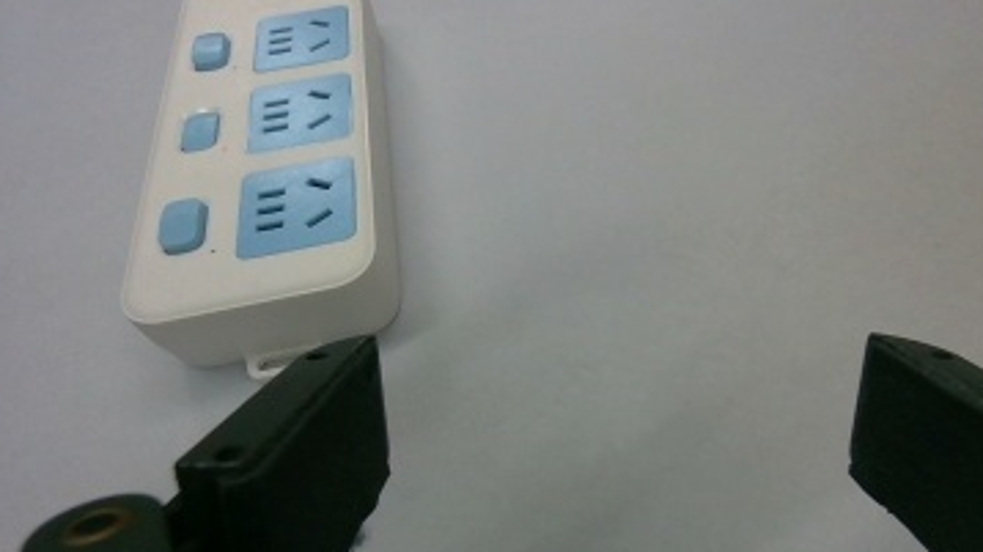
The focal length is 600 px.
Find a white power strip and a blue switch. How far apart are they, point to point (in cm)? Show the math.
White power strip: at (259, 276), depth ≈ 16.3 cm
Blue switch: at (188, 212), depth ≈ 17.4 cm
Offset across the image ≈ 3.3 cm
Depth offset = 17.4 - 16.3 = 1.1 cm
Distance = √(offset across the image² + depth offset²) = √(3.3² + 1.1²) = 3.5 cm
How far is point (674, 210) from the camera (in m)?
0.210
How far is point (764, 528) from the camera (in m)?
0.157
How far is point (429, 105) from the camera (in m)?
0.241
